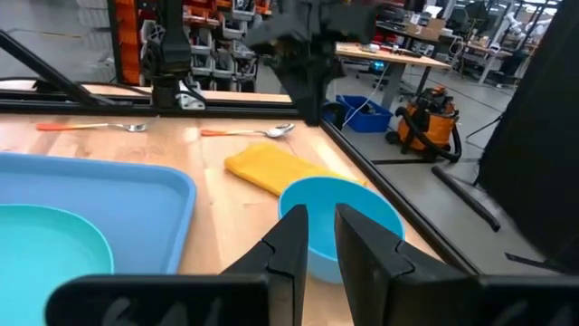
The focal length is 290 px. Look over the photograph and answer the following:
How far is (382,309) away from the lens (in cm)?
6.4

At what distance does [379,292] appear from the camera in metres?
0.065

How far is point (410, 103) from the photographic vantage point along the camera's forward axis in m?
2.600

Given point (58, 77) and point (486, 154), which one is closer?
point (58, 77)

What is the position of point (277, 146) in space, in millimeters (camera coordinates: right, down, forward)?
(-28, -37, 599)

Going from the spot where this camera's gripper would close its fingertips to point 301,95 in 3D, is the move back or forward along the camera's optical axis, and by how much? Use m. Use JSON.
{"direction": "forward", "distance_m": 0.231}

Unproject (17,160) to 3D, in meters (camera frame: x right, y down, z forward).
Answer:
(-0.375, -0.005, 0.395)

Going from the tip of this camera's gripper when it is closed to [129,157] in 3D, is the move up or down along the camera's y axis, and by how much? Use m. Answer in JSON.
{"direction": "up", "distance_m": 0.030}

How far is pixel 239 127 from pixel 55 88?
0.376 m

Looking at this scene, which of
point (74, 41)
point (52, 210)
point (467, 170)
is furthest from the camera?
point (74, 41)

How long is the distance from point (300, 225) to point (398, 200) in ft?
1.456

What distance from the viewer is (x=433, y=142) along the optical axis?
8.215 feet

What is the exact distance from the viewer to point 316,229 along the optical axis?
39.1 centimetres

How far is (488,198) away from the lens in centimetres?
224.6

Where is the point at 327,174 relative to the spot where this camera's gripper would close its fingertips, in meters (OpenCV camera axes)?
(0.055, 0.000, 0.427)

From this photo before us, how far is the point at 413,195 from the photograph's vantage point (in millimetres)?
2109

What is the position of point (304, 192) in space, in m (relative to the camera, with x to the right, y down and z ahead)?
(0.017, 0.037, 0.383)

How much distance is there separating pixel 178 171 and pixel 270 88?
288.8cm

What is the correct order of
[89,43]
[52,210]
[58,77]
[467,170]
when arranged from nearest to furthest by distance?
[52,210]
[58,77]
[89,43]
[467,170]

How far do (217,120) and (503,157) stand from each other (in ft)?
7.671

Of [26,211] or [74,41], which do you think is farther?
[74,41]

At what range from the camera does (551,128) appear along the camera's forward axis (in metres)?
1.806

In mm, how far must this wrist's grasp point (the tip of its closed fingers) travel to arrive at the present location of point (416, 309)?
61

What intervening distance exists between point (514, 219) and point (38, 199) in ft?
8.235

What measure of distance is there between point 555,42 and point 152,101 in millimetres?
2446

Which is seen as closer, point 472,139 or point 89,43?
point 89,43

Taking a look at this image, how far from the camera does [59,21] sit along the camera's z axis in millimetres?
4020
